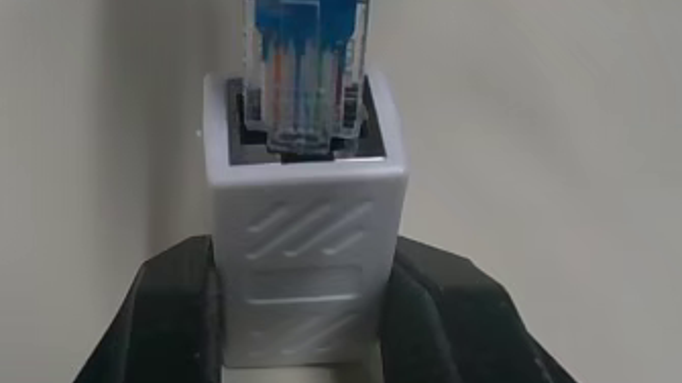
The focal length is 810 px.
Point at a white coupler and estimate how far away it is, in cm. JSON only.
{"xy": [296, 249], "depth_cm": 8.5}
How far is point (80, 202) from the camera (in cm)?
12.0
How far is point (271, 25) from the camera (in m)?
0.08
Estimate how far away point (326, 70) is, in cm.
7.8
